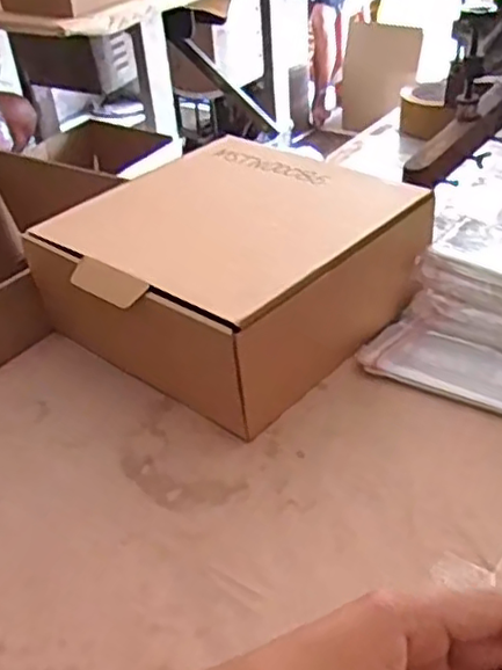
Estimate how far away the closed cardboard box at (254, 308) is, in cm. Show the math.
Edge pixels: (25, 236), (432, 236)
True span ~ 35.9 cm
Apparent span = 432 - 25 = 407 px
Focal length ~ 720 px
Distance from the camera = focal length * true span / apparent span = 720 * 35.9 / 407 = 63.5 cm
